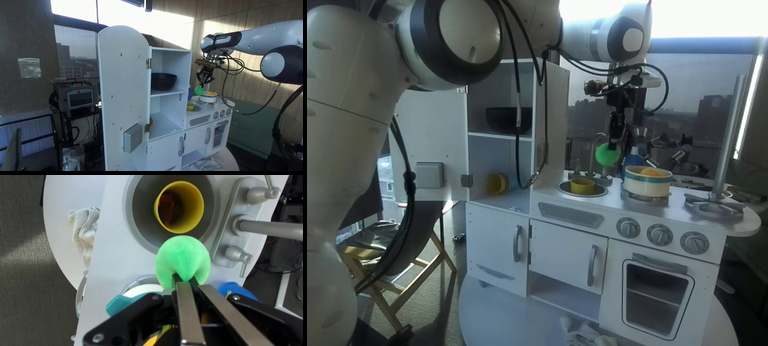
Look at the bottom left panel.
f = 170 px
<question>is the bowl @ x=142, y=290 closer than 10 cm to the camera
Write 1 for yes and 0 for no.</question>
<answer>0</answer>
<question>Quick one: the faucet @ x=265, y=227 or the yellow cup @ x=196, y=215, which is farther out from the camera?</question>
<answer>the yellow cup</answer>
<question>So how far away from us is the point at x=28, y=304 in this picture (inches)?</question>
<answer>around 57.8 in</answer>
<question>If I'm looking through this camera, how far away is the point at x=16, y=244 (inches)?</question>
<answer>around 52.1 in</answer>
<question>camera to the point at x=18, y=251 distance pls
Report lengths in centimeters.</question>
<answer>around 134.2 cm</answer>
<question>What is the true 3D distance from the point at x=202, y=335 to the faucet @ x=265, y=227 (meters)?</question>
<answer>around 0.232 m</answer>
